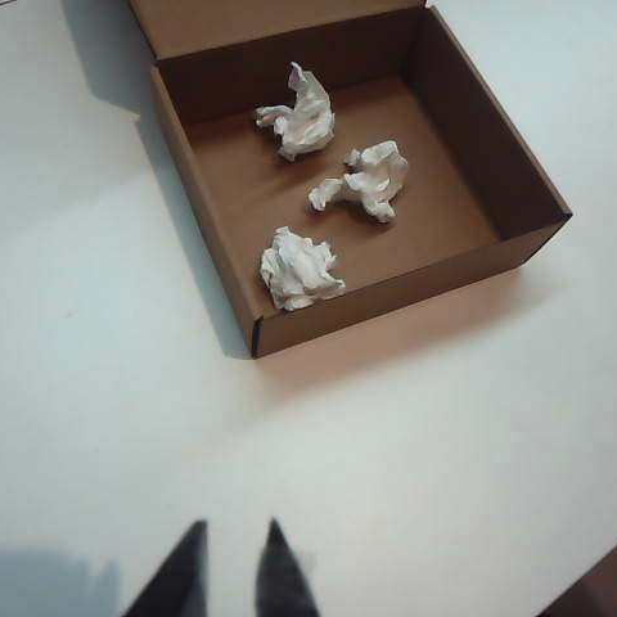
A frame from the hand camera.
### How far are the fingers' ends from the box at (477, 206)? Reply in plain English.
About 0.370 m.

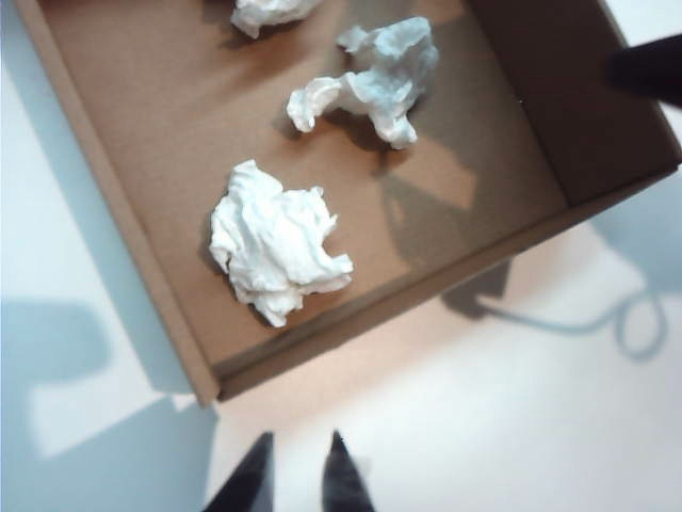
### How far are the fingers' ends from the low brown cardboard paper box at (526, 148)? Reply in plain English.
About 0.205 m.

